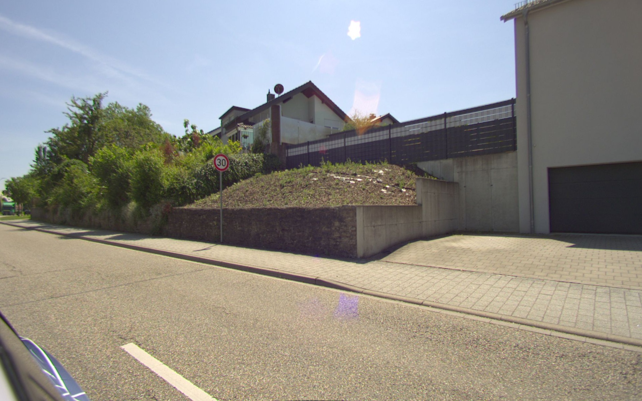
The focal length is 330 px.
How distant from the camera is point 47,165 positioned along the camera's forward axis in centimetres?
3451

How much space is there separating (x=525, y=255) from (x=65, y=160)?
38.4m

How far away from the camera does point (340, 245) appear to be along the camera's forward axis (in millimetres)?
8208

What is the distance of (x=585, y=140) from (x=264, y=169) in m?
13.8

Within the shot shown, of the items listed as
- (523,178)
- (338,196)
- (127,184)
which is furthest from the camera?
(127,184)

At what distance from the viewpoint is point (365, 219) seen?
7.78 metres

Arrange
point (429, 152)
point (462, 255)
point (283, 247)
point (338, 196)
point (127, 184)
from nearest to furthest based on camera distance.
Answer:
point (462, 255)
point (283, 247)
point (338, 196)
point (429, 152)
point (127, 184)

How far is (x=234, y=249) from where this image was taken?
10.1 meters

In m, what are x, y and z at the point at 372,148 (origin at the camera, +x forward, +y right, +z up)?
(15.60, 2.65, 2.30)

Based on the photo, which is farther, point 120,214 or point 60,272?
point 120,214

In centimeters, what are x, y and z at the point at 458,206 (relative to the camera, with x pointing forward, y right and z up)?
(1264, 539, -27)

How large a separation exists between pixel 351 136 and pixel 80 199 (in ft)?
62.8

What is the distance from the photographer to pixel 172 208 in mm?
14190

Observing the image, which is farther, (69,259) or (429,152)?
(429,152)

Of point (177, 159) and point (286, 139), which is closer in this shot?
point (177, 159)

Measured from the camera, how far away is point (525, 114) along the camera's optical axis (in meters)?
11.3

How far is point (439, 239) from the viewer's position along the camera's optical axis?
32.5 ft

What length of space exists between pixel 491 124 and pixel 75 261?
45.8 ft

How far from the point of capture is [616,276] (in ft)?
17.9

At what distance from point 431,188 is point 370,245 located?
13.3 ft

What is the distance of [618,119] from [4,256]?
18749 mm

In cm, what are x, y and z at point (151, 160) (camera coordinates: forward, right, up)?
(1531, -752, 173)

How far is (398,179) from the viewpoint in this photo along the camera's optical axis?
12.2 meters
